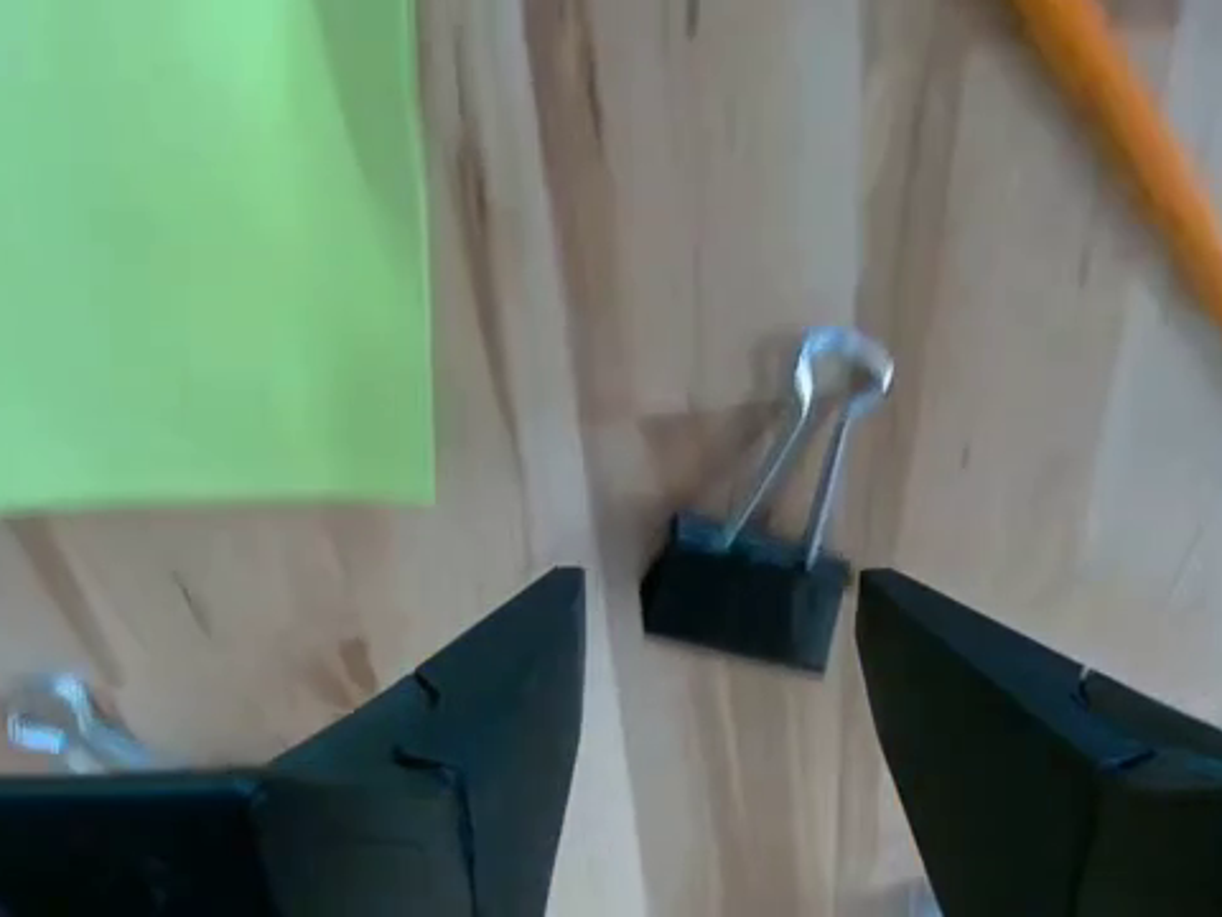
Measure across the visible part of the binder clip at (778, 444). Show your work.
Real size ≈ 5.6 cm
Endpoints: (728, 650), (807, 331)
Size in pixels = √((807 - 728)² + (650 - 331)²) = 329 px
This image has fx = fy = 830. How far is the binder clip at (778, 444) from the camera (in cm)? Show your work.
Distance from the camera = focal length · real size / size in pixels = 830 · 5.6 / 329 = 14.1 cm
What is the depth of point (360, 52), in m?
0.100
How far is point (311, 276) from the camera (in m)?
0.113
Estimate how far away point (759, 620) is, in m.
0.142
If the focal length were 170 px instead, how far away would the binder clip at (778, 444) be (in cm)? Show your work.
Distance from the camera = focal length · real size / size in pixels = 170 · 5.6 / 329 = 2.9 cm
